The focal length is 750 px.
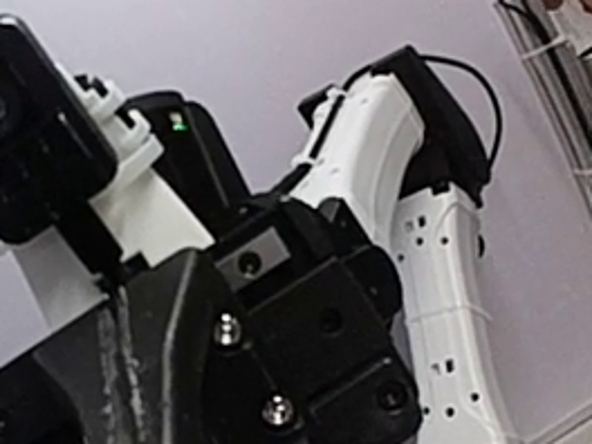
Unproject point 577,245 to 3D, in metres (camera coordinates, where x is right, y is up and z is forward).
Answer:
(0.263, -0.019, 0.672)

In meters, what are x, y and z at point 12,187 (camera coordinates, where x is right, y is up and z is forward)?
(-0.066, 0.009, 0.167)

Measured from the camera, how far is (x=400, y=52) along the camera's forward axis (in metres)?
0.49

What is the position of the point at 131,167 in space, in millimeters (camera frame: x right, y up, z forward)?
(-43, 14, 192)

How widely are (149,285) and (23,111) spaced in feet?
0.17

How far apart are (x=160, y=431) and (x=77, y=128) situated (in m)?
0.09

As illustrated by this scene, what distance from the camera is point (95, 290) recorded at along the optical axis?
0.19 m

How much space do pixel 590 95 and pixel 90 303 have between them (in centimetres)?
56.1

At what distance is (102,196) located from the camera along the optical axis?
186mm

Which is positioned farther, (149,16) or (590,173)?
(590,173)

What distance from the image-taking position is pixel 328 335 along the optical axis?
182 millimetres

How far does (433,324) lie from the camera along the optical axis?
1.576 feet

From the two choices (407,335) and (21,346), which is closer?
(407,335)

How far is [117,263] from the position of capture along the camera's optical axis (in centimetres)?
19.0

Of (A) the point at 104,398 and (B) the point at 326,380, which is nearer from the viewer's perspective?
(A) the point at 104,398

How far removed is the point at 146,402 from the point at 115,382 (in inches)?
0.52

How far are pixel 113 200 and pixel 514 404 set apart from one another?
581 mm

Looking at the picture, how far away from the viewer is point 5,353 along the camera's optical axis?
2.019ft

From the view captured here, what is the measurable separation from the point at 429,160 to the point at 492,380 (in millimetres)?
154

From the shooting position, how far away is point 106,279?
189mm

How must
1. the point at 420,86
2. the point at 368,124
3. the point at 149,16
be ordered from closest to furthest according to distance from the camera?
the point at 368,124
the point at 420,86
the point at 149,16

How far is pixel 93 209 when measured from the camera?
0.603ft

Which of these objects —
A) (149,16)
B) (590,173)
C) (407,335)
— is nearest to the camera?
(407,335)
